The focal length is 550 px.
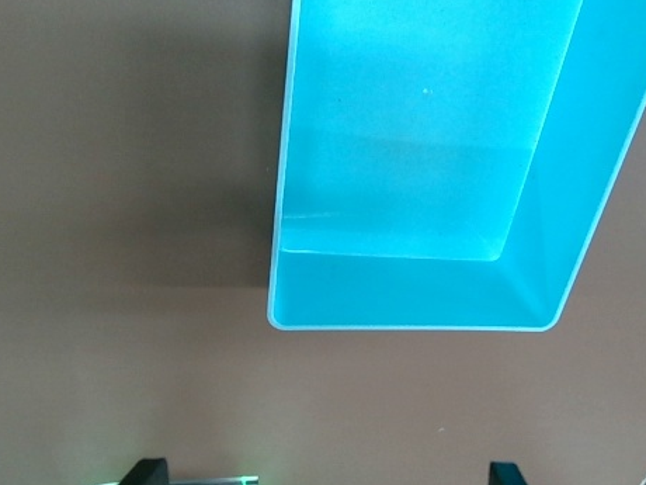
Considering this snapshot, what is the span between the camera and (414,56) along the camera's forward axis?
1.384 feet

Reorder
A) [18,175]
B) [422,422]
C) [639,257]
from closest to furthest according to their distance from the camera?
1. [18,175]
2. [639,257]
3. [422,422]

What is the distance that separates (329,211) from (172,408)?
26.4 cm

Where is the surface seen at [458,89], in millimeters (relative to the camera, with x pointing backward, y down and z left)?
(-438, -123, -110)

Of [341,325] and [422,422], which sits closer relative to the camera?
[341,325]

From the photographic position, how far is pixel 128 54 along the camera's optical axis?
1.311ft

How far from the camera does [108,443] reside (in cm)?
56.5

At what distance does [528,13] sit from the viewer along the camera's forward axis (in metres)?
0.416

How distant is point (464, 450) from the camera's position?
25.71 inches

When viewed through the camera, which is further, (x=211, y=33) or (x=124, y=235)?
(x=124, y=235)

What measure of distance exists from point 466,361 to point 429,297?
16.8 centimetres

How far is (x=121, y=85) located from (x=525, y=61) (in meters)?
0.309

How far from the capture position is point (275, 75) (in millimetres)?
418

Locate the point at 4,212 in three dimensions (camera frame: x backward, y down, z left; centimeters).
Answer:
(-44.0, -2.2, 24.4)

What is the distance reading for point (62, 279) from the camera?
472mm

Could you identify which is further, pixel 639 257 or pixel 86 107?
pixel 639 257

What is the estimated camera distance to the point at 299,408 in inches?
22.82

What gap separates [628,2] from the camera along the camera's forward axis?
0.371m

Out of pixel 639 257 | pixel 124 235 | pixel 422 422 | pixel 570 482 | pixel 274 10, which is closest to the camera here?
pixel 274 10

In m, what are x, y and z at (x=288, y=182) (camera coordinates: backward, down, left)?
(-0.457, -0.049, 0.027)

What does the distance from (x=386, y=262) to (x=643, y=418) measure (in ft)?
1.536

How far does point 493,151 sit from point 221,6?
24.4 cm

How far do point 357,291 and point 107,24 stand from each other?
263 millimetres
